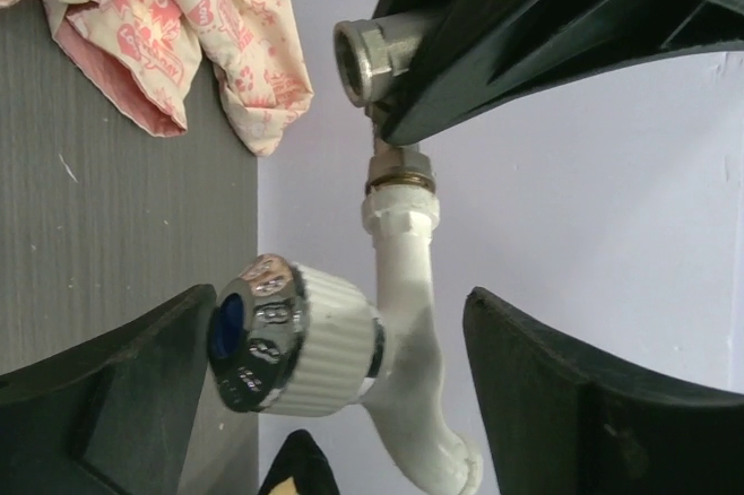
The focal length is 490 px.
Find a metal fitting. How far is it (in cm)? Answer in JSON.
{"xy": [375, 44], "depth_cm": 13.8}
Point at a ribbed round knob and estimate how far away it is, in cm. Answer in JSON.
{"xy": [295, 336], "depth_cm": 10.9}
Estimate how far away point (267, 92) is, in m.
0.567
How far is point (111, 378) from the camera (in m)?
0.082
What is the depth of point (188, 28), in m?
0.438
